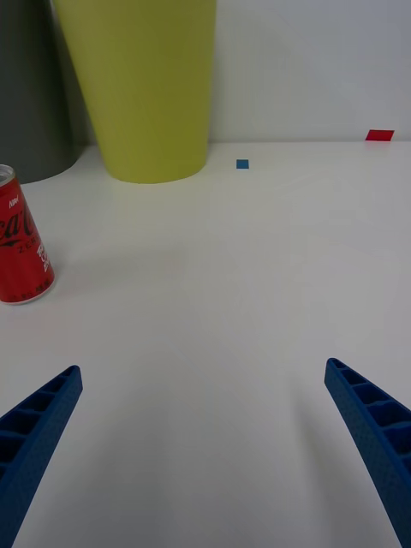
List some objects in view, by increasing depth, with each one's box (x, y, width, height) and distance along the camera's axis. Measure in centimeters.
red soda can: [0, 164, 55, 140], 26.7 cm
yellow-green bin: [54, 0, 163, 183], 37.2 cm
dark gray bin: [0, 0, 77, 183], 45.6 cm

